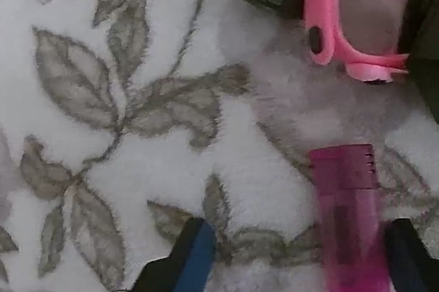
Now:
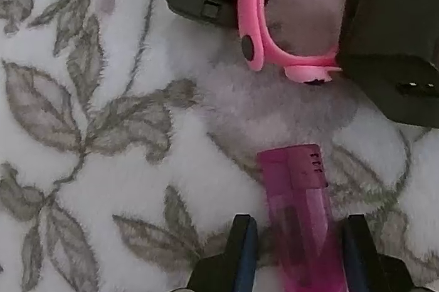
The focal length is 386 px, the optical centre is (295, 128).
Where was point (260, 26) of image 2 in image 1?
[332, 18]
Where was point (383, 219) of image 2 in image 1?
[427, 224]
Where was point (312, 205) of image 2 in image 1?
[363, 205]
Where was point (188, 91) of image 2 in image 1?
[240, 77]
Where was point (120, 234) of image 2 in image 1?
[153, 220]
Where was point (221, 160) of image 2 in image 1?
[270, 152]
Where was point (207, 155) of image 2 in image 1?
[256, 146]
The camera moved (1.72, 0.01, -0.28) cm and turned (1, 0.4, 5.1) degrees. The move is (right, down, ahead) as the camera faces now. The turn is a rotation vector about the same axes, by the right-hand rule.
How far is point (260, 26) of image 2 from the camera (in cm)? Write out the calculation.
Match in image 1: (332, 18)
Lens distortion: small
Without the rotation = (332, 18) rotated by (-1, -0.4, -5.1) degrees = (320, 23)
Shift in x = 320 - 260 = 60 px
Pixels from centre = 320 - 295 = 25 px
Depth = (focal length × move right - pixels from centre × move ahead) / shift = (386 × 1.72 - 25 × (-0.28)) / 60 = (663.92 - (-7)) / 60 = 670.92 / 60 = 11.2 cm
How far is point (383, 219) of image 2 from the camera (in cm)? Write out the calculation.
Match in image 1: (427, 224)
Lens distortion: too large to triangulate
Depth ≈ 12.7 cm
